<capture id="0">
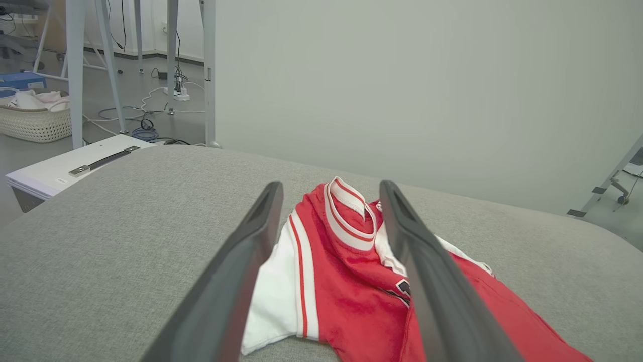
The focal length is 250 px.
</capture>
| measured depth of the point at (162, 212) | 0.297m |
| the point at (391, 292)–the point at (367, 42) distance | 0.539m |
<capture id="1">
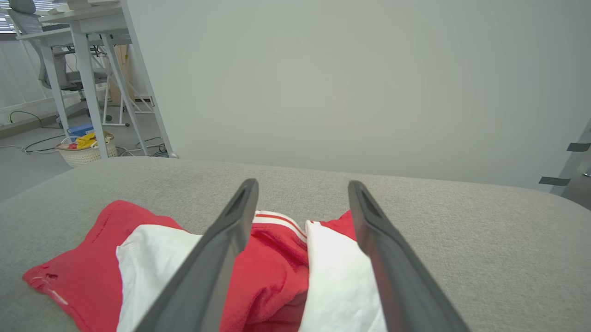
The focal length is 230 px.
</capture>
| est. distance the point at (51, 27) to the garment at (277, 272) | 1.624m |
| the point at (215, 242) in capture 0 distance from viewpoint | 0.273m |
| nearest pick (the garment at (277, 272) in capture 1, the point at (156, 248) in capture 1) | The garment at (277, 272) in capture 1 |
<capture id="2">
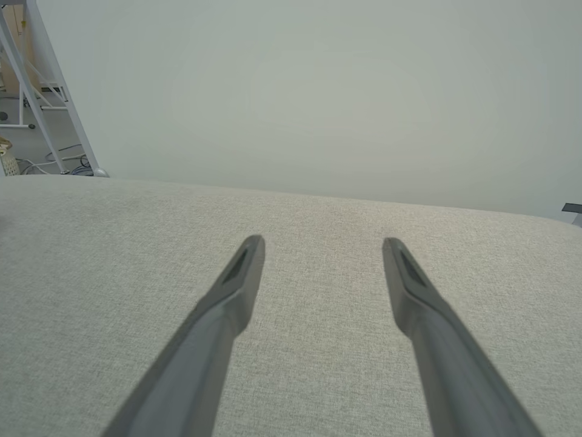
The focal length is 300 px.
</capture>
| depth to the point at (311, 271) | 0.308m |
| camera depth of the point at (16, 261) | 0.334m |
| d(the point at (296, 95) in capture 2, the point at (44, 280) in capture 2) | 0.487m |
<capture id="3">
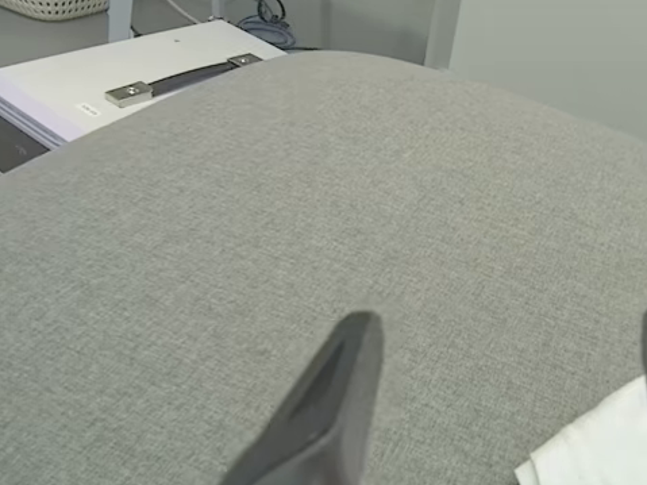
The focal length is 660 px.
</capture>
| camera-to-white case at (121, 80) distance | 0.811m |
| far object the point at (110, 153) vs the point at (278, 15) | The point at (278, 15) |
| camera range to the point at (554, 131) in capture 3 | 0.402m |
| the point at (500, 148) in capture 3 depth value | 0.370m |
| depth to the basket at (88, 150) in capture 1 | 1.254m |
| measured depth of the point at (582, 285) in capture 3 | 0.271m |
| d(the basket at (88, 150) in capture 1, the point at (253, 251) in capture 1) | 1.558m |
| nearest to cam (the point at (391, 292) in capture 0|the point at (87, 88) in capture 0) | The point at (391, 292) in capture 0 |
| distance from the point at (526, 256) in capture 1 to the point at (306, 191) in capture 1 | 0.286m |
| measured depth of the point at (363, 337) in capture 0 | 0.203m |
